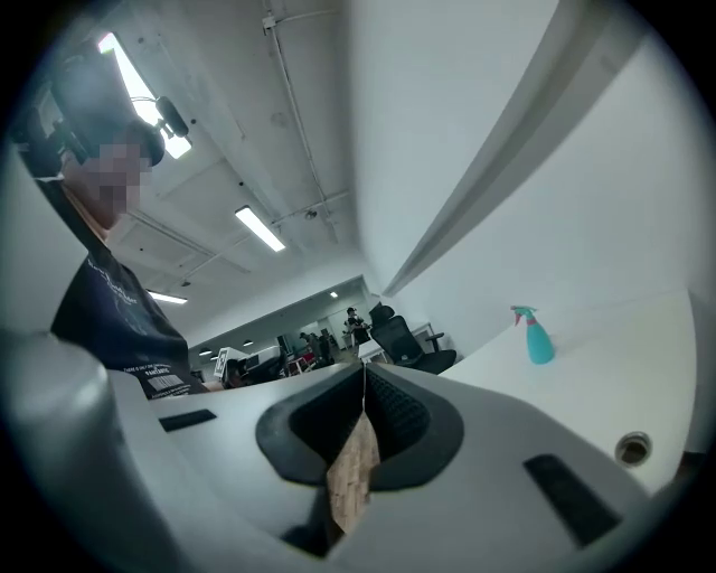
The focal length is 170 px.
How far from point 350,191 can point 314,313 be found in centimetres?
338.1

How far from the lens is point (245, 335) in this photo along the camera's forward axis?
4374 mm

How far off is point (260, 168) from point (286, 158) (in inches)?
14.78

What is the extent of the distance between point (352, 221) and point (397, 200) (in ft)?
7.317

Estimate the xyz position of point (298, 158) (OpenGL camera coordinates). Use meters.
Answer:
(-0.863, 1.635, -1.865)

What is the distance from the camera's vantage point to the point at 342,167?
2.086 meters

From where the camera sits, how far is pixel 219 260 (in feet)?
9.914

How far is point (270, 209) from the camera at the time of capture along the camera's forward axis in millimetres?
2315

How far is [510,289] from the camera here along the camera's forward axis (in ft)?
2.353

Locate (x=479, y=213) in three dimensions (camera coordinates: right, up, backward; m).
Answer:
(0.599, 0.354, -0.738)

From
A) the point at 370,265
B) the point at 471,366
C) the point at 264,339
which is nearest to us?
the point at 471,366

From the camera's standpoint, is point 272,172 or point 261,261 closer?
point 272,172

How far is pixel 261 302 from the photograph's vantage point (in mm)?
3753

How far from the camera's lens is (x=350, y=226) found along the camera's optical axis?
3.609 m

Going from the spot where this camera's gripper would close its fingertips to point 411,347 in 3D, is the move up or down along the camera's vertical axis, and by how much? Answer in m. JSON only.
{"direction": "down", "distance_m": 0.673}

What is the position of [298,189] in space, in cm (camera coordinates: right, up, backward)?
(-101.8, 143.9, -235.5)

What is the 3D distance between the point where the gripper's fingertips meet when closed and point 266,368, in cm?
26.7

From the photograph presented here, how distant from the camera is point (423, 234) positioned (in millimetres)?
1065

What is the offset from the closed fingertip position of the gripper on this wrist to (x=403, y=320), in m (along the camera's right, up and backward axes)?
(0.487, -0.414, -1.861)

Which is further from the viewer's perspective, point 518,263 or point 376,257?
point 376,257

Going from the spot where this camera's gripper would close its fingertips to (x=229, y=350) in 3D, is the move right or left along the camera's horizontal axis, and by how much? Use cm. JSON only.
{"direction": "left", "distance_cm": 27.7}

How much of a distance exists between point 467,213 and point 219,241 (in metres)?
3.785

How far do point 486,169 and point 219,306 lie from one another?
5.483m

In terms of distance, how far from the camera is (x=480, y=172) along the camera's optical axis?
1.921 ft

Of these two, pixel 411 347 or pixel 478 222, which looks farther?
pixel 411 347

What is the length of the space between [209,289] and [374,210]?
4887mm

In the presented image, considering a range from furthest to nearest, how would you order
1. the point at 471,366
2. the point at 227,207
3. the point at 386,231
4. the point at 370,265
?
the point at 370,265 → the point at 227,207 → the point at 386,231 → the point at 471,366
